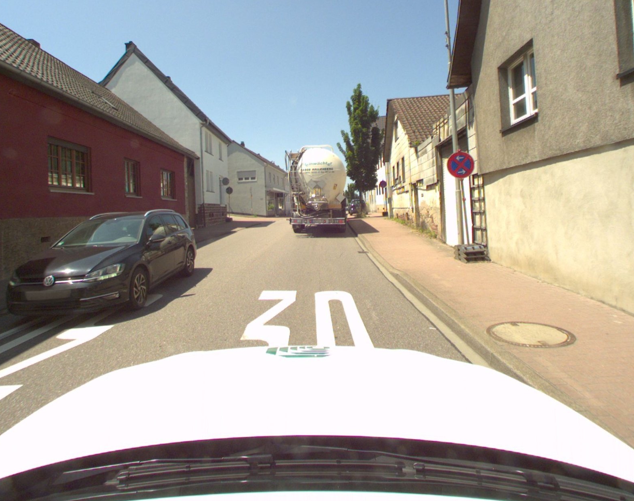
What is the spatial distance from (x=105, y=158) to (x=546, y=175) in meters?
13.0

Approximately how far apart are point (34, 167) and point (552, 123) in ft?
36.8

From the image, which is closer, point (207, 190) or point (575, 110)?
point (575, 110)

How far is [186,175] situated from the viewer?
2208cm

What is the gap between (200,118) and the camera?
2479 centimetres

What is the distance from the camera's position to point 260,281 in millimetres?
7536

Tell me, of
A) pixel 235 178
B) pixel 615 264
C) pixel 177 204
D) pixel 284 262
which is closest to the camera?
pixel 615 264

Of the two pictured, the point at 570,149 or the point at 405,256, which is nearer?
the point at 570,149

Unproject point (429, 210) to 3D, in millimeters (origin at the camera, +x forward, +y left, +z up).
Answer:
(14408, -4008, 1467)

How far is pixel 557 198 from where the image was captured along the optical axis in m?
5.72

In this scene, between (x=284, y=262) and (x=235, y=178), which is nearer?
(x=284, y=262)

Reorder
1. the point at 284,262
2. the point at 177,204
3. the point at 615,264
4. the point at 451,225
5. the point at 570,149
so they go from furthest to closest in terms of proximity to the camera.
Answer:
1. the point at 177,204
2. the point at 451,225
3. the point at 284,262
4. the point at 570,149
5. the point at 615,264

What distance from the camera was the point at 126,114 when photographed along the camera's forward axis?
16.6 metres

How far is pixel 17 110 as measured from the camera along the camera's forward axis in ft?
28.3

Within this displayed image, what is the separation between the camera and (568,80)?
16.5ft

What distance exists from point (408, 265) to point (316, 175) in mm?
8062

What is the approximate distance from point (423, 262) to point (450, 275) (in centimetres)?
193

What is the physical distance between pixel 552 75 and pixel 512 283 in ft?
9.94

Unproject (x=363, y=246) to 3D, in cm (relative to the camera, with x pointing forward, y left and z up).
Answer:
(1319, -148, 19)

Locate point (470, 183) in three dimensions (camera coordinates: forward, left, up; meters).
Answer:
(9.23, -3.53, 1.58)

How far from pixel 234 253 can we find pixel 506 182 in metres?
7.79

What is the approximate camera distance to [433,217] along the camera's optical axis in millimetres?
13799

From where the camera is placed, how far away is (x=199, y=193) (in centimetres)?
2528
